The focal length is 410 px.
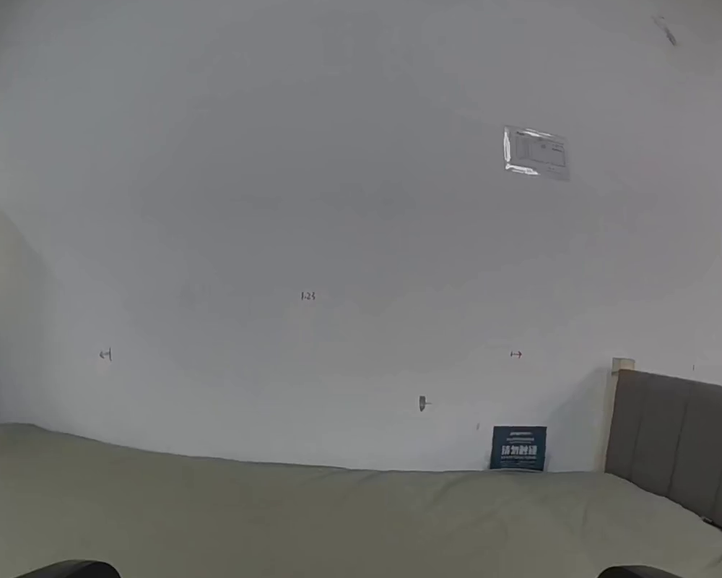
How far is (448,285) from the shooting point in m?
1.147

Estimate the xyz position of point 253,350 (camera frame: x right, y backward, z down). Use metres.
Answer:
(-0.303, -1.112, 0.167)

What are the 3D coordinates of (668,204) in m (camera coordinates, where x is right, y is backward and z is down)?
(1.087, -1.195, -0.352)

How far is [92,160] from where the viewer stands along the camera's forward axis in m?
1.161

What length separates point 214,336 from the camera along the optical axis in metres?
1.114

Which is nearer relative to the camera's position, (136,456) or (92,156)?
(136,456)

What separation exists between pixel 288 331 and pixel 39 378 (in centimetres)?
90.1

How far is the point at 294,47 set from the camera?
121.1 centimetres

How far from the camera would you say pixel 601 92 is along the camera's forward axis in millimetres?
1233

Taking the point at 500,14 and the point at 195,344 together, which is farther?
the point at 500,14

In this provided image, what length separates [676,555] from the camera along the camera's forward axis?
0.448 metres

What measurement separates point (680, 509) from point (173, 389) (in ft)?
4.391

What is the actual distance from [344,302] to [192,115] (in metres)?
0.771

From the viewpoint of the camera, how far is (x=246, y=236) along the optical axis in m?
1.145

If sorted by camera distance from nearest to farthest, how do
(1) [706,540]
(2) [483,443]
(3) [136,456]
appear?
(1) [706,540] → (3) [136,456] → (2) [483,443]

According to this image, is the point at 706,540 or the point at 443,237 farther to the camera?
the point at 443,237

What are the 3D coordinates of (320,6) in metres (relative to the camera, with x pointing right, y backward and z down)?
(-0.138, -1.234, -0.997)

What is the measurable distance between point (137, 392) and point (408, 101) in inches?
47.41

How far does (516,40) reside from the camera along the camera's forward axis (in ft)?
4.078

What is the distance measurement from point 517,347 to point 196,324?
0.931 meters

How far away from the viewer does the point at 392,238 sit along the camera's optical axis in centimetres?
115.6

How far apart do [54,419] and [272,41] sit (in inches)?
56.62

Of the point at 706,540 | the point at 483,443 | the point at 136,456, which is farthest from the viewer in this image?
the point at 483,443
